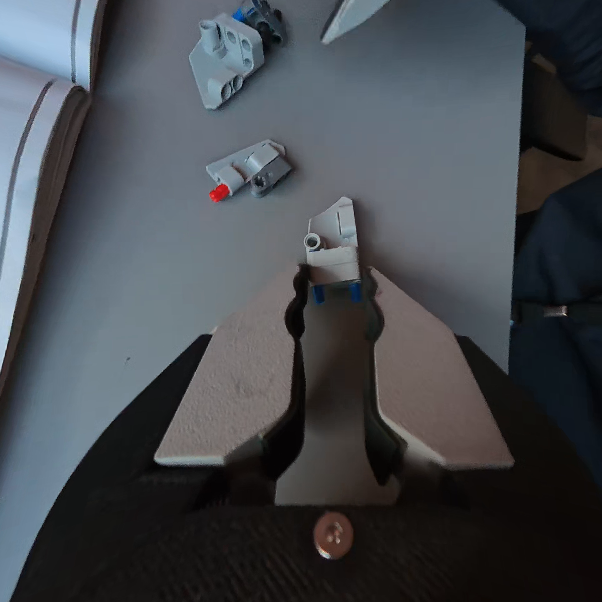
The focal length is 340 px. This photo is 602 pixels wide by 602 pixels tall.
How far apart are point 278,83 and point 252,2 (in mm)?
32

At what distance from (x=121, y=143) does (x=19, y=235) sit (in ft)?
0.175

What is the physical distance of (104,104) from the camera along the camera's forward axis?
14.3cm

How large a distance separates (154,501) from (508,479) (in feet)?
0.205

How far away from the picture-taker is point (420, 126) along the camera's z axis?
19.5 centimetres

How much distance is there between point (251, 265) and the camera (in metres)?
0.150

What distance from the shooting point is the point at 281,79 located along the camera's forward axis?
17.0cm

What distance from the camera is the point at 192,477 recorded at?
64mm

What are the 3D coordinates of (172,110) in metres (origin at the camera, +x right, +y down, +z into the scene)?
(-0.053, -0.081, 0.151)

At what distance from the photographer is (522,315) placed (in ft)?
0.821

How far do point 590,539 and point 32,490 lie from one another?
14.7cm

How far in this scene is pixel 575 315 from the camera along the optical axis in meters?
0.219

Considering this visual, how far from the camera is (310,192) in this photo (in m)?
0.165

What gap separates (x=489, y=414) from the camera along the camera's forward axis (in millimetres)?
68

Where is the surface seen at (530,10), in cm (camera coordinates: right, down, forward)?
(17.6, -21.9, 23.5)

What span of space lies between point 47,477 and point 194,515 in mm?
92

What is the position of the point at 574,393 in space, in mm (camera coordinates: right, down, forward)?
(194, 65, 215)
